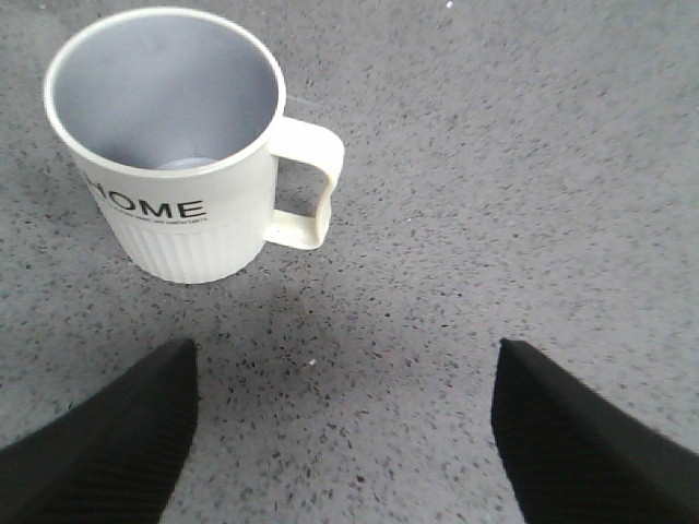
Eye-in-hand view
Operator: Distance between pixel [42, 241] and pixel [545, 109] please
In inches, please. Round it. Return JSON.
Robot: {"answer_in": 12}
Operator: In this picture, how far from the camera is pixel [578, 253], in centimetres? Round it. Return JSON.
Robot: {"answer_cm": 30}
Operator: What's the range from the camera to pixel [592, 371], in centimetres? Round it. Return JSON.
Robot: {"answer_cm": 27}
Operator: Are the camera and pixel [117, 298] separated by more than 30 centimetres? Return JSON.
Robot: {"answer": false}
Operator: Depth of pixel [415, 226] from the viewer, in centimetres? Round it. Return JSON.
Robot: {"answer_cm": 30}
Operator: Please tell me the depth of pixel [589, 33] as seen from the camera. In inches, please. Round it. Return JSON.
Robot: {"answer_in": 16}
